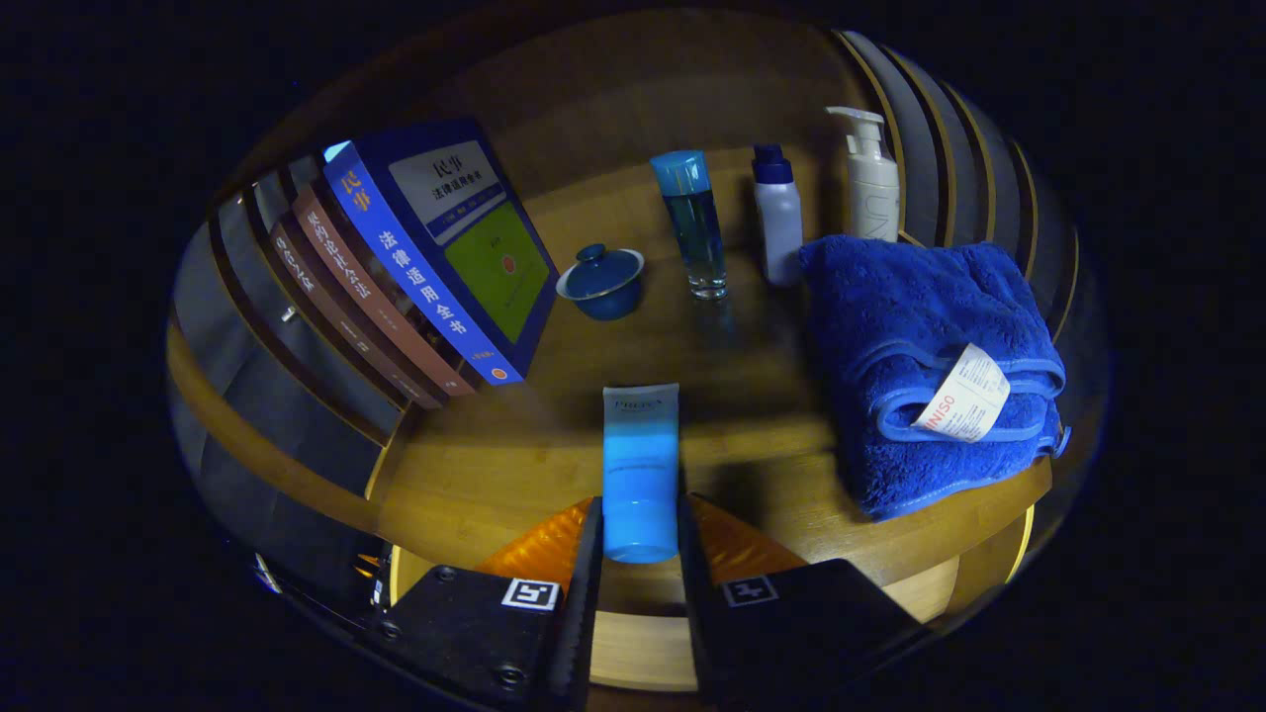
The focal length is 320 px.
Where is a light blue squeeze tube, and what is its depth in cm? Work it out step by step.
Location: (640, 473)
Opposite edges: (602, 474), (678, 474)
Span in pixels = 678 − 602 = 76 px
Real span ≈ 3.5 cm
Depth = focal length × real span / span in pixels = 320 × 3.5 / 76 = 14.7 cm
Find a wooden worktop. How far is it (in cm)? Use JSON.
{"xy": [514, 445], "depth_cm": 21.1}
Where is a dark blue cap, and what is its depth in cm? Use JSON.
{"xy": [773, 172], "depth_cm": 16.7}
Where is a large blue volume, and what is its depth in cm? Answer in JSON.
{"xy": [445, 247], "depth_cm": 17.8}
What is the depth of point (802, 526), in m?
0.122
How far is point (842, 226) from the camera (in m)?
0.261
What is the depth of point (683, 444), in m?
0.177
